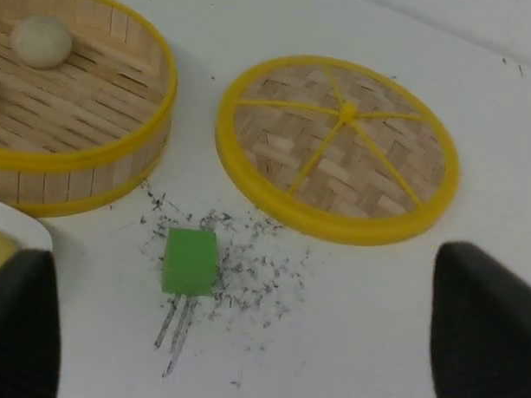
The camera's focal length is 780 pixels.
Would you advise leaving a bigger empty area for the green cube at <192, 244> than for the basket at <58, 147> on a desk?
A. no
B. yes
A.
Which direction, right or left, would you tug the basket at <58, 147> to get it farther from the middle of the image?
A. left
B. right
A.
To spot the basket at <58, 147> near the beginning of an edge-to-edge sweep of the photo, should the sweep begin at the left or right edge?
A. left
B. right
A.
